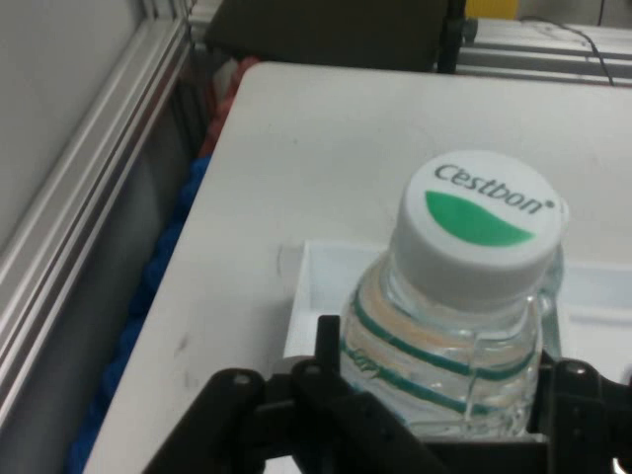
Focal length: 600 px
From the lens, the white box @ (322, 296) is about 53.1 centimetres away.
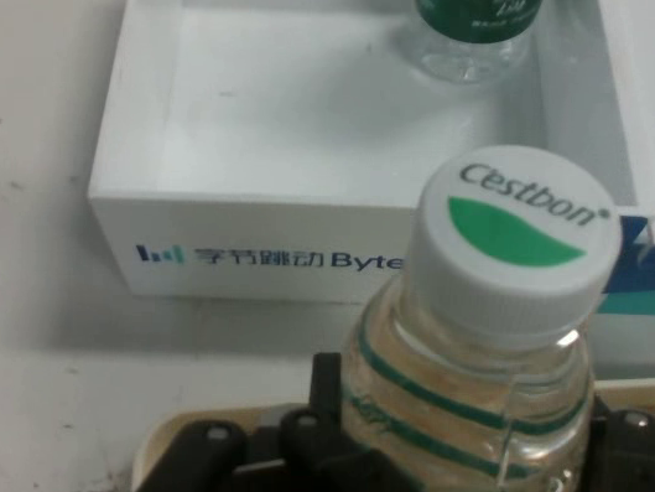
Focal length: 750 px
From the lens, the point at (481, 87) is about 38.1 centimetres away.
